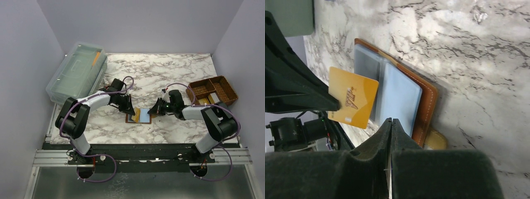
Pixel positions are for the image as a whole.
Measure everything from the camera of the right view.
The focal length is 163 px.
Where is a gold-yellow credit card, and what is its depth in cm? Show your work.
Position in the image: (352, 97)
Endpoints: (329, 92), (372, 105)
Apparent size = √((372 − 329)² + (105 − 92)²) = 45 px
Real size ≈ 5.3 cm
Depth = focal length × real size / apparent size = 163 × 5.3 / 45 = 19.2 cm
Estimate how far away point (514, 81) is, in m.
0.09
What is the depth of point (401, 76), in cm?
15.3
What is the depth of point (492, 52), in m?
0.10
